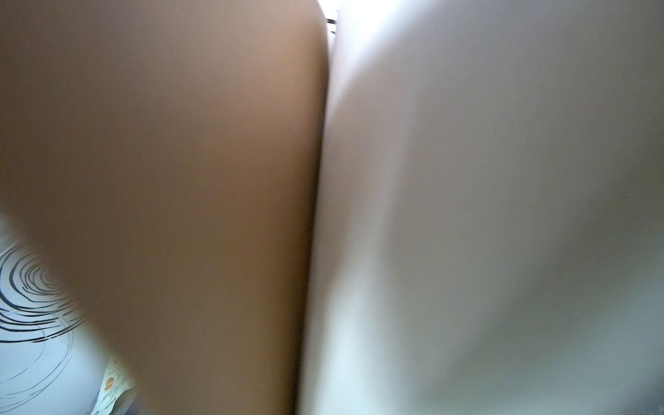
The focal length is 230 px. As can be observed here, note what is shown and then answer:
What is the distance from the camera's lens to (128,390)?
4.0 centimetres

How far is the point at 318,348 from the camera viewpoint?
0.235 ft

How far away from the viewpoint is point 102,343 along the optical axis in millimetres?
39

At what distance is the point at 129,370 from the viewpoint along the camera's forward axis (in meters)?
0.041

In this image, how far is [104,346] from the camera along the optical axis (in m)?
0.039

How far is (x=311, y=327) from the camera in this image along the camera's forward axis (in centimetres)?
7.5
